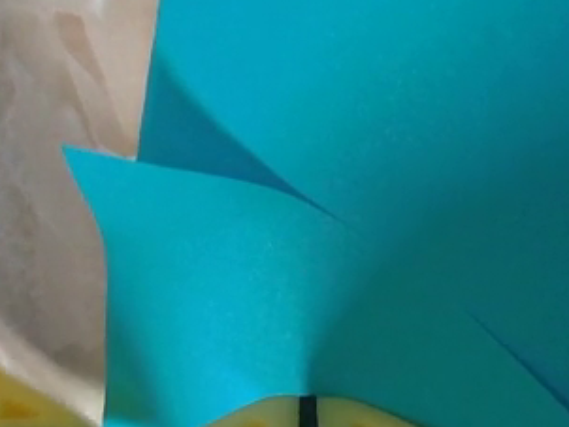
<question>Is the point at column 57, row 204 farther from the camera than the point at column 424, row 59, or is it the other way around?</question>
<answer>the point at column 57, row 204</answer>
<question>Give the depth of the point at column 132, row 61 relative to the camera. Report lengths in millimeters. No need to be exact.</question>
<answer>103 millimetres</answer>
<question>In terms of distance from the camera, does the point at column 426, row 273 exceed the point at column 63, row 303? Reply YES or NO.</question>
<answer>NO</answer>
